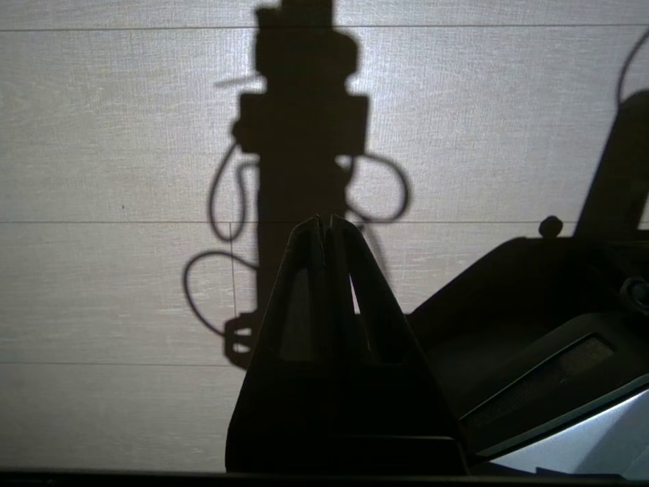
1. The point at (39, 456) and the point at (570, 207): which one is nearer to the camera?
The point at (570, 207).
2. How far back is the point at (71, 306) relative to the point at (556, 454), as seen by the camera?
The gap is 20.3 cm.
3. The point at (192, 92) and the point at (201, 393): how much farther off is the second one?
About 13.6 cm.
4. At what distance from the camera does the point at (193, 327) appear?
Close to 52.8 cm.
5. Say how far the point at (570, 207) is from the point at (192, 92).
Approximately 42.1 cm.
